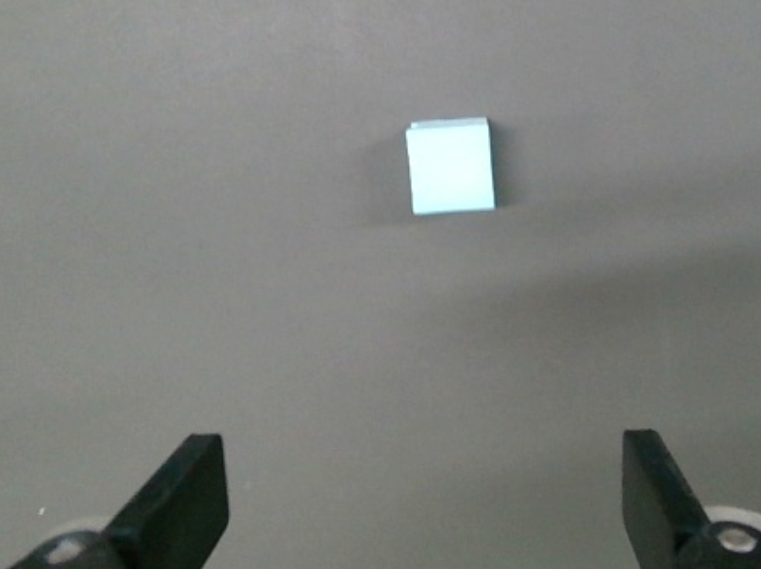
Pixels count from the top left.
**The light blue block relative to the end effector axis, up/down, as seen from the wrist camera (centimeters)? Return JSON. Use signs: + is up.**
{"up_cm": 8.2}

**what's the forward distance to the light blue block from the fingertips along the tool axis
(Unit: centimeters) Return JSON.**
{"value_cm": 32.1}

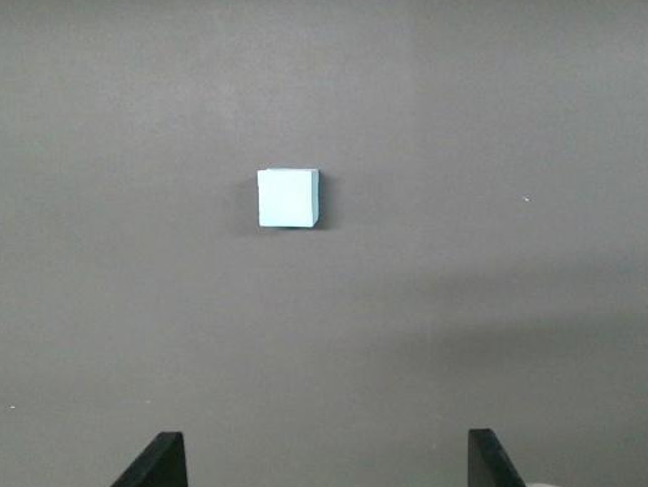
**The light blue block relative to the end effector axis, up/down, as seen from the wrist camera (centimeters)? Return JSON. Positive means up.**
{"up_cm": 12.4}

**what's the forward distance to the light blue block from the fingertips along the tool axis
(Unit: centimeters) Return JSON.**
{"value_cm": 36.5}

